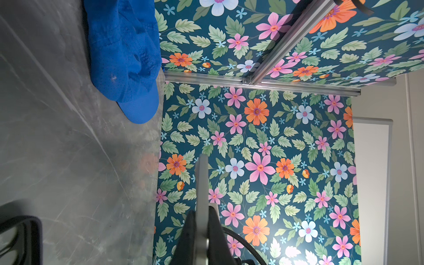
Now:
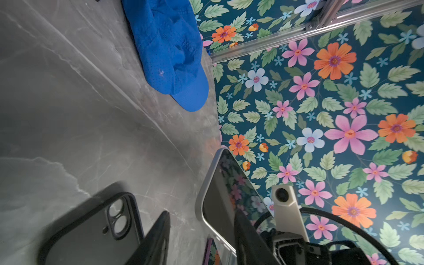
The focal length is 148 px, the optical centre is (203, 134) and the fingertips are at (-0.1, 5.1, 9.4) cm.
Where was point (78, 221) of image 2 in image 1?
out of view
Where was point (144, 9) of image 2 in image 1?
[111, 11]
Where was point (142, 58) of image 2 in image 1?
[92, 56]
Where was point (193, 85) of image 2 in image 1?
[143, 98]
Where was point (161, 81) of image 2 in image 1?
[111, 86]
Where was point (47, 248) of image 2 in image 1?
out of view
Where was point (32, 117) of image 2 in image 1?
out of view
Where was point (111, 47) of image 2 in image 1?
[55, 30]
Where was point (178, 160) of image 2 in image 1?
[108, 175]
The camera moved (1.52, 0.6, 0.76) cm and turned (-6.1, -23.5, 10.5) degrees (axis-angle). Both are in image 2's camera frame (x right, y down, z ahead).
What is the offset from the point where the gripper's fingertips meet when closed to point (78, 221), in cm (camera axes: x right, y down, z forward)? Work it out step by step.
In image 1: out of view, so can't triangulate
Estimated depth ≈ 11.8 cm
Right of the camera ≈ -10.0 cm
Down from the camera ≈ 6.5 cm
From the fingertips = (right, down, depth) - fingertips = (-10.0, 6.5, 11.8) - (-0.1, 5.1, 9.4) = (-9.9, 1.4, 2.4) cm
Between the fingers? no
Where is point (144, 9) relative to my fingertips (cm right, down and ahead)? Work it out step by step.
In image 1: (111, 11)
Lens distortion: small, but non-square pixels can throw off triangulation
Estimated depth ≈ 16.7 cm
Right of the camera ≈ -6.7 cm
Down from the camera ≈ -13.2 cm
From the fingertips = (right, down, depth) - fingertips = (-6.7, -13.2, 16.7) - (-0.1, 5.1, 9.4) = (-6.6, -18.3, 7.3) cm
Between the fingers? no
